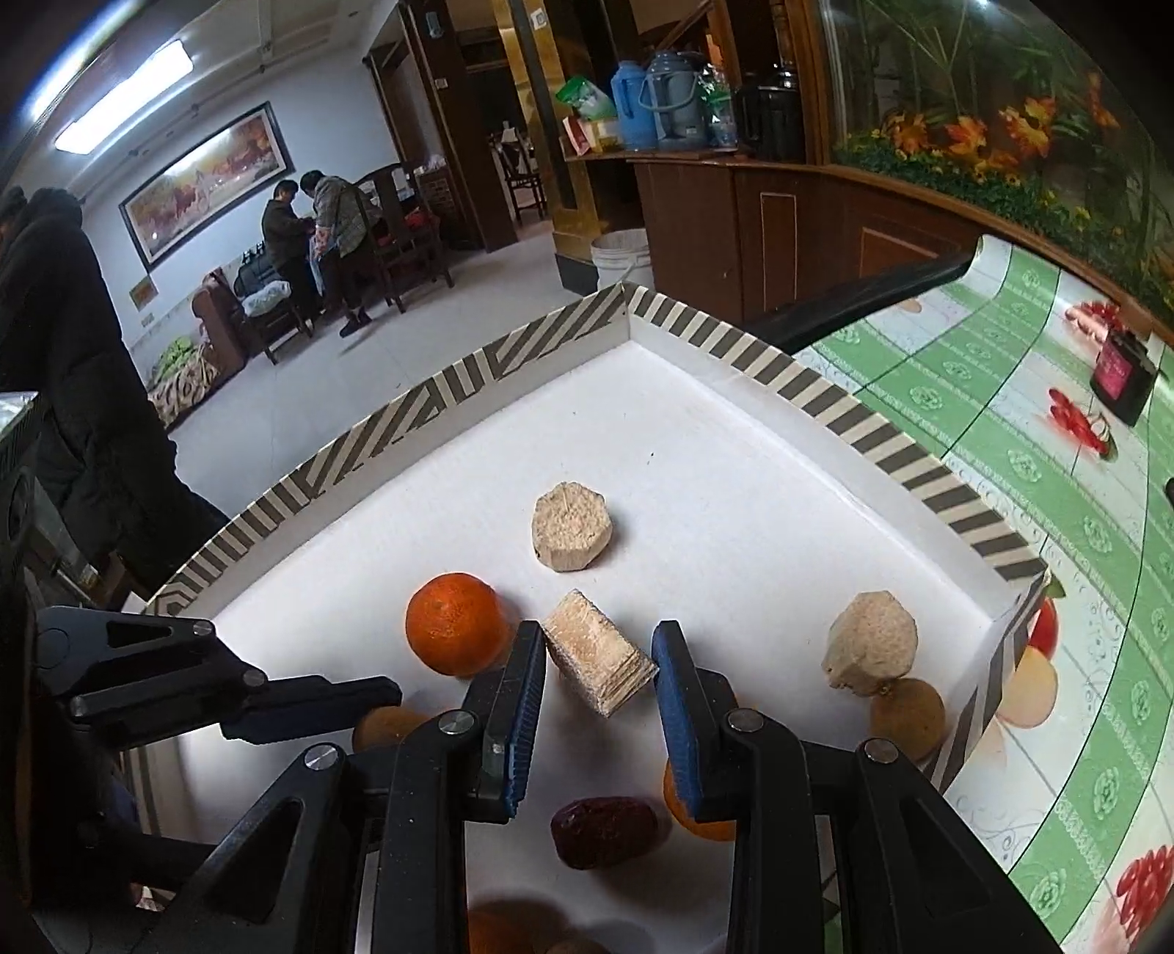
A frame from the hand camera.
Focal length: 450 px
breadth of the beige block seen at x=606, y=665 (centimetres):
2
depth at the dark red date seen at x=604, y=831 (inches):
4
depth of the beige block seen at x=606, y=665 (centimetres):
11
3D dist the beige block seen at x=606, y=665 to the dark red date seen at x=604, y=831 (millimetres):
44
